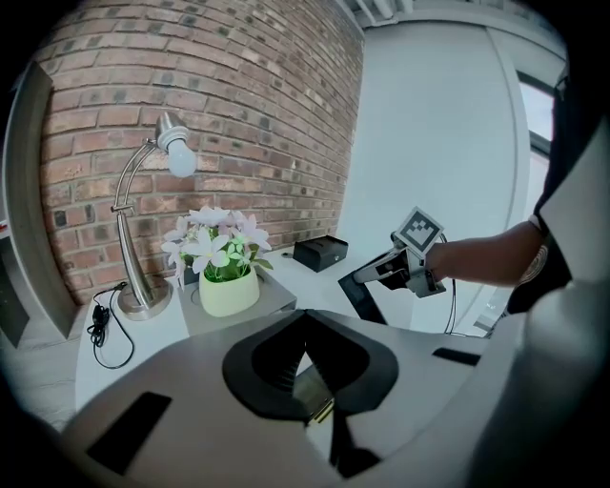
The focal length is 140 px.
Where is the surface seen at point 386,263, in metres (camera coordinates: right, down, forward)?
(0.158, 0.041, 0.247)

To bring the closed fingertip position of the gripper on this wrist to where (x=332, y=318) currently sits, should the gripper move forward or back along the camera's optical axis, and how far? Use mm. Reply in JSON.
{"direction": "back", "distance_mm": 23}

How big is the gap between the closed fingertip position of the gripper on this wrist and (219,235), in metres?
0.165

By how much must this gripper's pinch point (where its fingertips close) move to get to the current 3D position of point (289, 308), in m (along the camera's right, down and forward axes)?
(-0.039, 0.108, 0.218)

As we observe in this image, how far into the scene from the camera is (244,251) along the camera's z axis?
22.1 cm

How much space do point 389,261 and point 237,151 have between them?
0.522m

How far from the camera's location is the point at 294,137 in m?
0.536

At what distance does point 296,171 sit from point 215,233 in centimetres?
51.9

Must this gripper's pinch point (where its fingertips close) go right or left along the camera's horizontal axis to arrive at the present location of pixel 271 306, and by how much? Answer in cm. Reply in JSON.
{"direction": "left", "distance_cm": 7.7}

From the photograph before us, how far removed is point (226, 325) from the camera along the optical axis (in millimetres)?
229

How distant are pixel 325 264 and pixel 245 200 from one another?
39.3 centimetres

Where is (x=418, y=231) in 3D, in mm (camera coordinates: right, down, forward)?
(194, -18, 202)

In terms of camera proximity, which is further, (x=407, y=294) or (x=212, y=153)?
(x=407, y=294)

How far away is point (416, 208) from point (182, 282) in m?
0.415

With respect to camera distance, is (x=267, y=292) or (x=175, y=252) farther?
(x=267, y=292)

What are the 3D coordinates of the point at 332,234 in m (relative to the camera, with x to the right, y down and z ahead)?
(0.225, -0.051, 1.070)

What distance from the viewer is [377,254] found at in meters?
0.926

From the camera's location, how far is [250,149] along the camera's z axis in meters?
0.428

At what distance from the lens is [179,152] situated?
0.163 m

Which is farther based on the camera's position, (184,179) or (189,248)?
(184,179)

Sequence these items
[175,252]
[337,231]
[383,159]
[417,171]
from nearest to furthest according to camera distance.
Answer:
[175,252], [417,171], [383,159], [337,231]

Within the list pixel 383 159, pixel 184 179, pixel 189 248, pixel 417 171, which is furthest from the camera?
pixel 383 159

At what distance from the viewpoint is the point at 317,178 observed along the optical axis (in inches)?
28.91

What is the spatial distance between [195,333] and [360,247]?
1.018m

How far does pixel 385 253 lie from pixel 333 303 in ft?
0.702

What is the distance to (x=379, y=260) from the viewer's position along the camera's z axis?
0.264 meters

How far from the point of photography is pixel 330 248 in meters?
0.630
